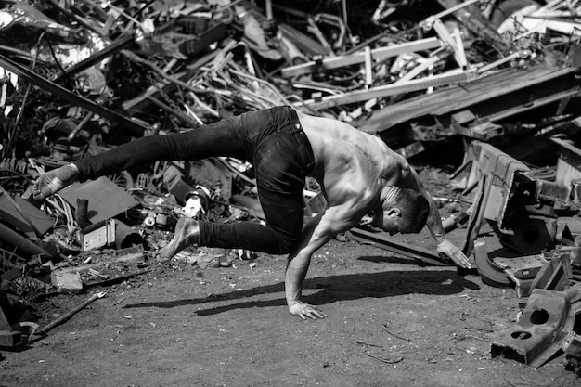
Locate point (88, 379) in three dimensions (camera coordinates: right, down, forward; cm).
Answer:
(-129, 119, 480)

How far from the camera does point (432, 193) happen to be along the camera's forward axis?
31.1 feet

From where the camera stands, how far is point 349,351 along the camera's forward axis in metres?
5.26

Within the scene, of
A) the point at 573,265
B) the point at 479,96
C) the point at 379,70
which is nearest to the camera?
the point at 573,265

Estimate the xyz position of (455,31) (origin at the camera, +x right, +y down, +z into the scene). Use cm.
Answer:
(253, -249, 1151)

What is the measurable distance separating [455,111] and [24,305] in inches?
230

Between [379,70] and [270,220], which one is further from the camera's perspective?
[379,70]

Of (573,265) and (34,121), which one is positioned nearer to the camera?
(573,265)

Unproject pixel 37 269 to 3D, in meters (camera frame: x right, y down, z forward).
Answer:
(-2.22, 0.67, 6.58)

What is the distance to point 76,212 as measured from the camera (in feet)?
24.8

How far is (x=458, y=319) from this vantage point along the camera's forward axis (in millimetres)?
5746

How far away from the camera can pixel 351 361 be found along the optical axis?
5113 millimetres

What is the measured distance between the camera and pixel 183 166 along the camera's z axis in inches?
349

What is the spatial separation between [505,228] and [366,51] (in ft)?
17.2

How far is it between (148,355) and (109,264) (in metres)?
2.04

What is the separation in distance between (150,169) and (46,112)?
1.44 metres

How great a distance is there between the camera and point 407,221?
5.87m

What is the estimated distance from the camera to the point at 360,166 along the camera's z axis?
5684 mm

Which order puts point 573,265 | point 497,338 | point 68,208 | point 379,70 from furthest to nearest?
point 379,70 → point 68,208 → point 573,265 → point 497,338

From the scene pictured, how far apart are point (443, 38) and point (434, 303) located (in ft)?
21.1

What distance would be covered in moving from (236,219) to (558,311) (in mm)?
4170

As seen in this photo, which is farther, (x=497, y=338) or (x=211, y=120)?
(x=211, y=120)

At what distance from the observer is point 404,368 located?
16.4 feet
